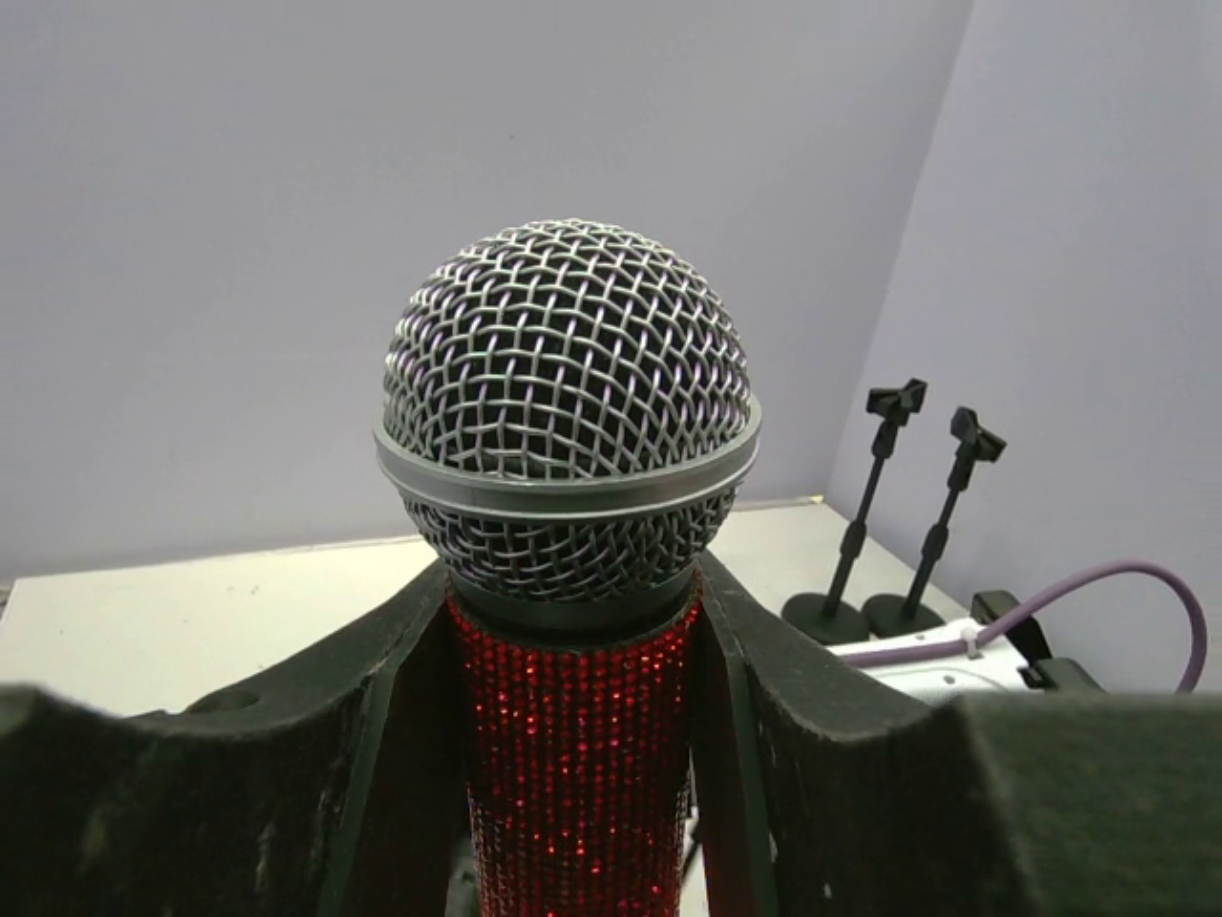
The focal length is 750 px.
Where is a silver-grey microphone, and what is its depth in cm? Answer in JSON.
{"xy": [566, 434], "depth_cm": 8.3}
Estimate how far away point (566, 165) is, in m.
0.86
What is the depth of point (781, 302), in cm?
108.9
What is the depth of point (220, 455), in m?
0.83
